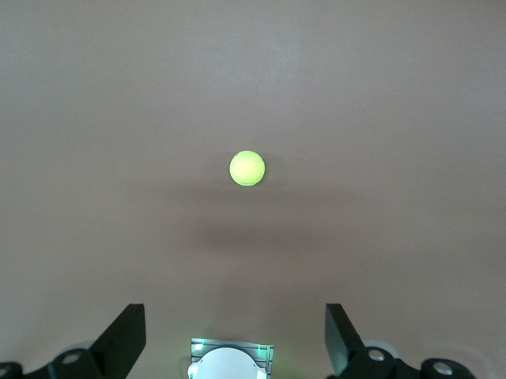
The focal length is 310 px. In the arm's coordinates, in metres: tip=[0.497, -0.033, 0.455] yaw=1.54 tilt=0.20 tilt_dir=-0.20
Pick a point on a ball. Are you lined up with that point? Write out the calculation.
Ball: pixel (247, 169)
Spot straight below the gripper: (256, 163)
Gap right in the picture: about -0.017 m
Gap up in the picture: about -0.010 m
Picture right, in the arm's axes = (cos(yaw), sin(yaw)) = (cos(1.54), sin(1.54)) = (0.031, 1.000)
Picture up, in the arm's axes = (-sin(yaw), cos(yaw)) = (-1.000, 0.031)
Move = gap right * picture right + gap up * picture up = -0.017 * (0.031, 1.000) + (-0.010) * (-1.000, 0.031) = (0.009, -0.017) m
Goal = tip + move = (0.497, -0.033) + (0.009, -0.017) = (0.506, -0.050) m
Distance to move = sqrt(0.009^2 + (-0.017)^2) = 0.019 m
Lined up (within 0.02 m)? 0.019 < 0.02, so yes
